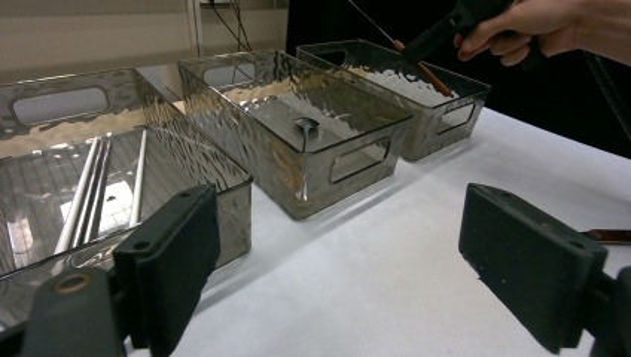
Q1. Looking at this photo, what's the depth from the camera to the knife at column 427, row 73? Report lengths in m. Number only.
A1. 0.462

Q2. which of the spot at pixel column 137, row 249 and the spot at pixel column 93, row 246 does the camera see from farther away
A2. spot at pixel column 93, row 246

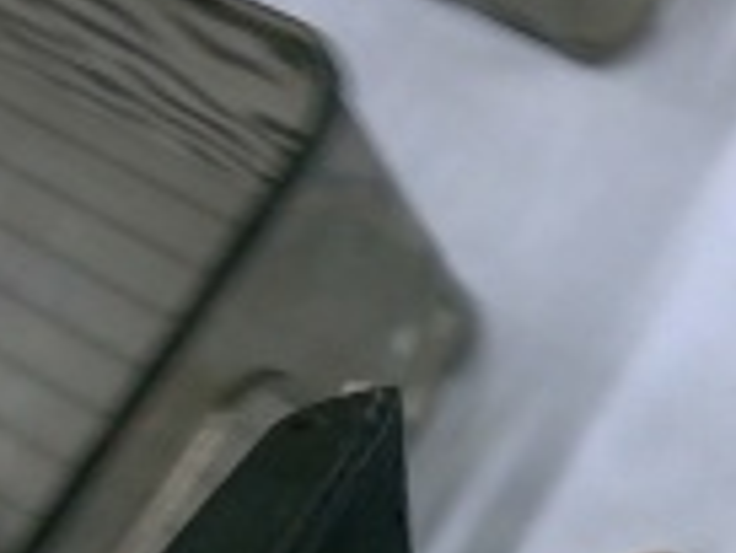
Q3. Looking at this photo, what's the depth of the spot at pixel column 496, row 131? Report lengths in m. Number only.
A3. 0.218

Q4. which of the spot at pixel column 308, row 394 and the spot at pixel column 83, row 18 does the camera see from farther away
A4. spot at pixel column 83, row 18

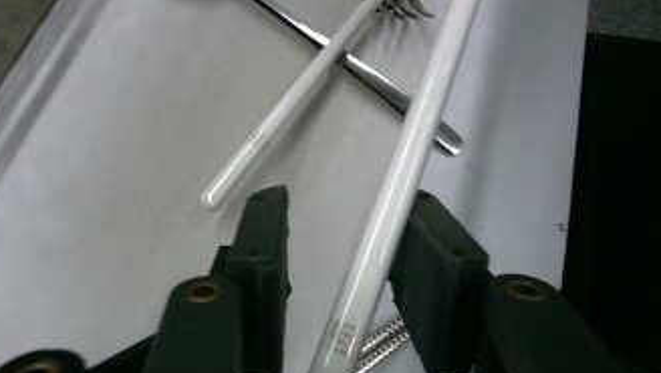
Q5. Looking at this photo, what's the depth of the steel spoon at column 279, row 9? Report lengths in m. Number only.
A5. 0.196

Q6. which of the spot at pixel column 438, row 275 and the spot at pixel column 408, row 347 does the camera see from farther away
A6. spot at pixel column 408, row 347

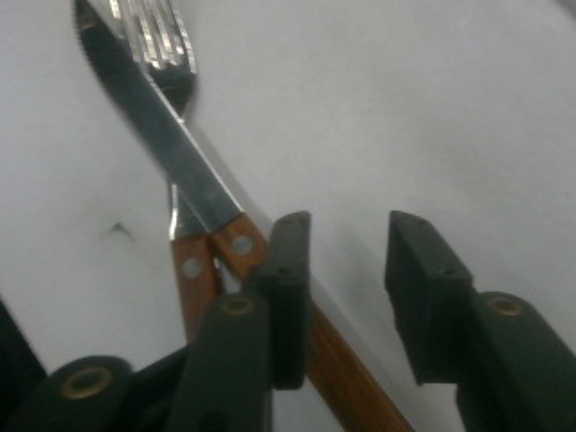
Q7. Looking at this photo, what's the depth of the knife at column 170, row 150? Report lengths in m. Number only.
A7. 0.133

